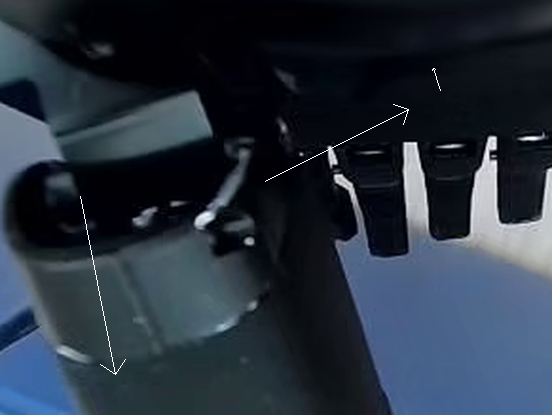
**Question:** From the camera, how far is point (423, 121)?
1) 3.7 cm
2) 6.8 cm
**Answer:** 2)

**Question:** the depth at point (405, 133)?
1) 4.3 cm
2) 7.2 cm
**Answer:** 2)

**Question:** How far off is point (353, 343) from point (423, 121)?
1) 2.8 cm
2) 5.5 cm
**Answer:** 1)

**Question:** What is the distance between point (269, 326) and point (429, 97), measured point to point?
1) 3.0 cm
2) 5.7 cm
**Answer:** 1)

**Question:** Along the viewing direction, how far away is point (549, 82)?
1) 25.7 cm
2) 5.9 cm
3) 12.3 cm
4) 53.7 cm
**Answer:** 2)

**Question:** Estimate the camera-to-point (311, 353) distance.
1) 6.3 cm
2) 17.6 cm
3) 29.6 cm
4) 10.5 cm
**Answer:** 1)

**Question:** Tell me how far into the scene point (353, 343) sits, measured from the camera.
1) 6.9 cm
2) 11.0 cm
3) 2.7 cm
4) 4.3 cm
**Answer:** 1)

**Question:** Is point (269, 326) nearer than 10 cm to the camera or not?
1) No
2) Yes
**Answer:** 2)

